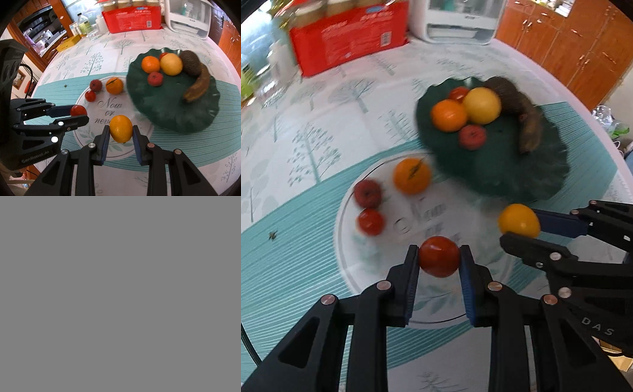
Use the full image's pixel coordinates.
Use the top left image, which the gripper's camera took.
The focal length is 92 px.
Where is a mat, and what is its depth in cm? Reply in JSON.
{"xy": [84, 135], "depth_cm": 18.8}
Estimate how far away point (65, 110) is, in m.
0.129
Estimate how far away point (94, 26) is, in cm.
35.0
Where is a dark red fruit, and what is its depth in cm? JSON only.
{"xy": [96, 85], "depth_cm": 21.1}
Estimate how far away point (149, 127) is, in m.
0.166
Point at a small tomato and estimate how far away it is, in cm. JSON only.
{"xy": [90, 96], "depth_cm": 20.7}
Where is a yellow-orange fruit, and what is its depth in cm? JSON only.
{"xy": [120, 128], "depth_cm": 10.5}
